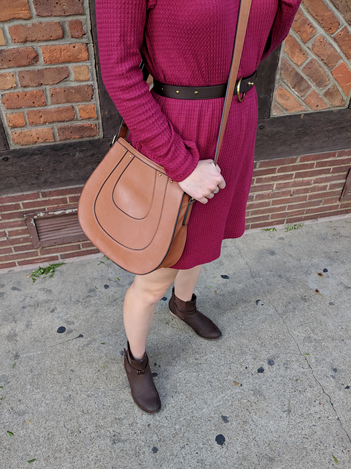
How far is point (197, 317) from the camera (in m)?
1.665
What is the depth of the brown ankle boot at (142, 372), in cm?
146.2
